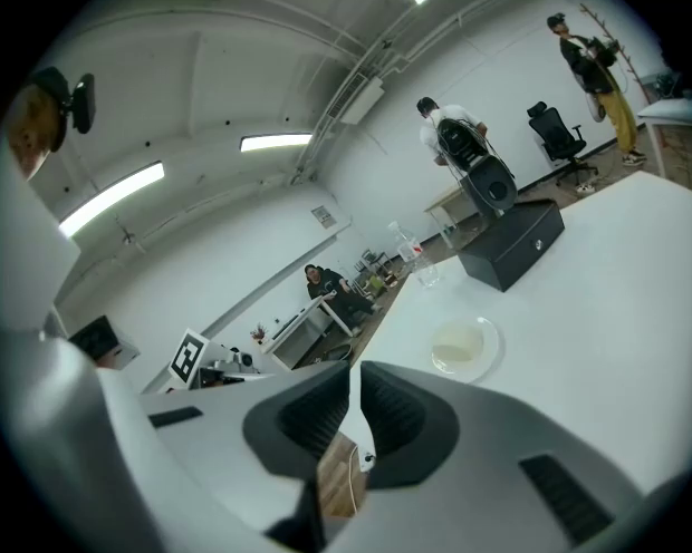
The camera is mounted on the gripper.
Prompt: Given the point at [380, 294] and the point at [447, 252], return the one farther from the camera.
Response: The point at [380, 294].

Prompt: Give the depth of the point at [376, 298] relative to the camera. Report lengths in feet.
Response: 9.5 feet.

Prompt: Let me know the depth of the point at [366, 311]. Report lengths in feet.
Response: 8.2 feet.

